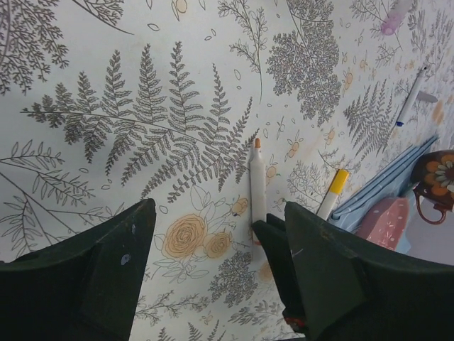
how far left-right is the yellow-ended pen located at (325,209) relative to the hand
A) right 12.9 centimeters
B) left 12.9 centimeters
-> A
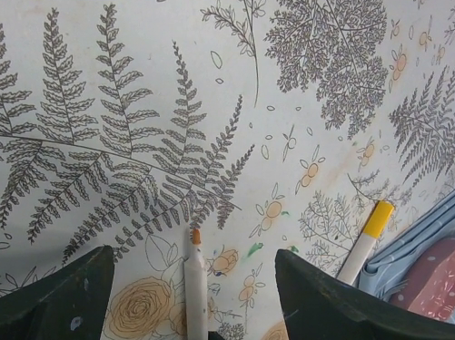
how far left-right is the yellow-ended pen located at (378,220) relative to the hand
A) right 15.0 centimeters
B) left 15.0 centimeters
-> A
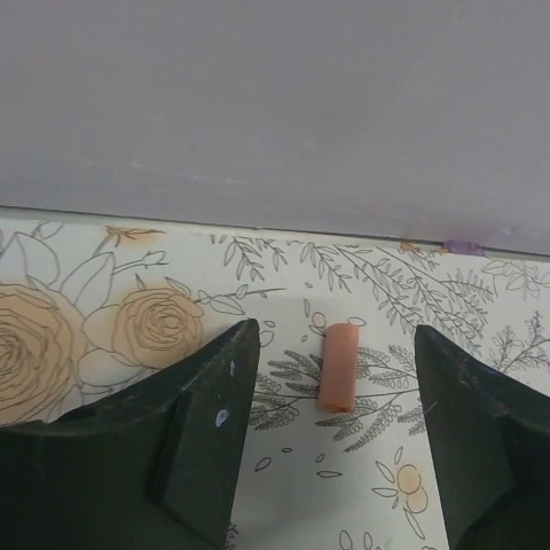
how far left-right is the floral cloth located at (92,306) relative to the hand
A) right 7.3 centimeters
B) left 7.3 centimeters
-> B
